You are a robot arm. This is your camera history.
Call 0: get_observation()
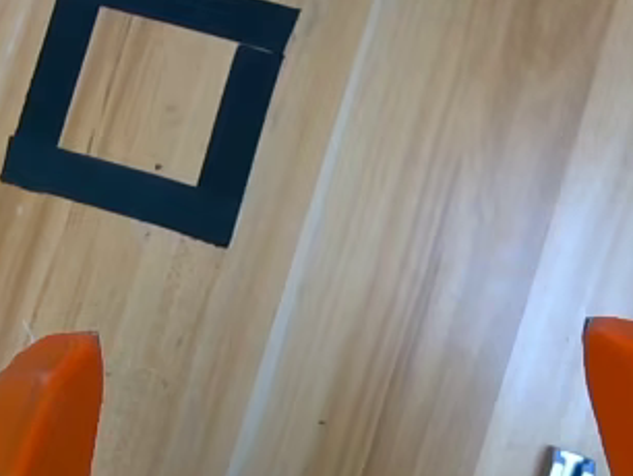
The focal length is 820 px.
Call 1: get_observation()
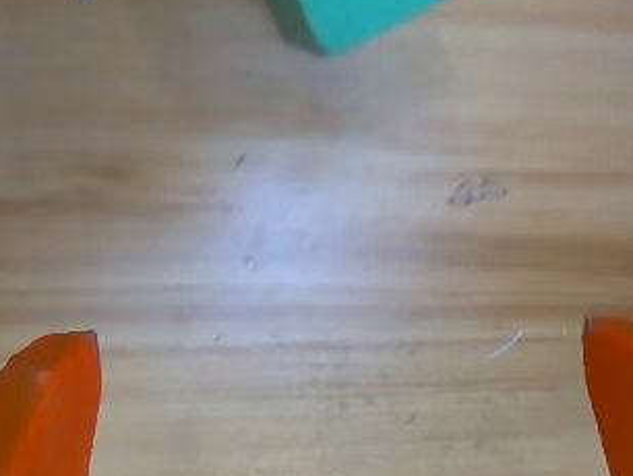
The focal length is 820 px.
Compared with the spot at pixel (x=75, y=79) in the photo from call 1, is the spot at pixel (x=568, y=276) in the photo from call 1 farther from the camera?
yes
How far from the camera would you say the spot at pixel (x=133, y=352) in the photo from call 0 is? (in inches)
12.9 inches
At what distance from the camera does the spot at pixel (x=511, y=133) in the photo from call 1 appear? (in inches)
9.5 inches
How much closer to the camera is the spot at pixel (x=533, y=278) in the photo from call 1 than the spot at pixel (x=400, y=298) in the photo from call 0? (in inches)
2.4 inches
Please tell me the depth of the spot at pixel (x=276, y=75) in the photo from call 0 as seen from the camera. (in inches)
13.3 inches
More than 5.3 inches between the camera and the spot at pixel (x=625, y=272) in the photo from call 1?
yes
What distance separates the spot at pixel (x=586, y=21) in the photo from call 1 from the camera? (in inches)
9.3 inches
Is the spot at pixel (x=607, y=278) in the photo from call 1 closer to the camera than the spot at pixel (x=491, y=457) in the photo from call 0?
yes
